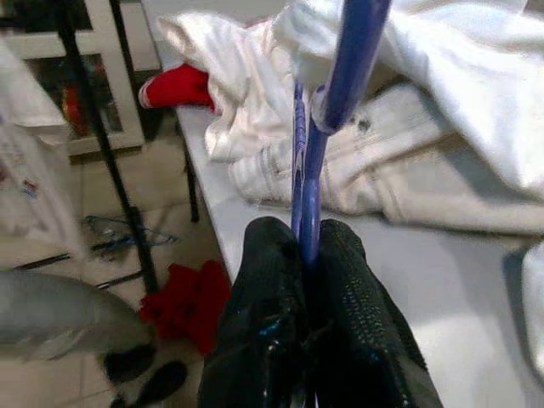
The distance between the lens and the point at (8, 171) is 602 millimeters.
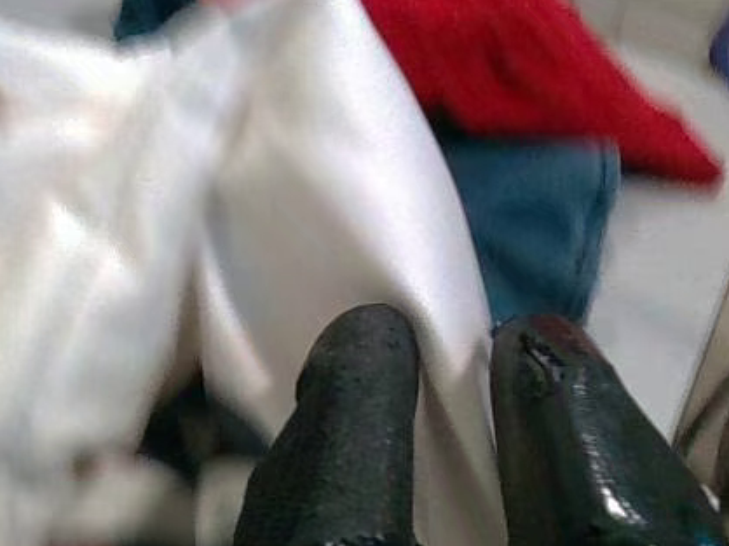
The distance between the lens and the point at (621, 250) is 338 millimeters.
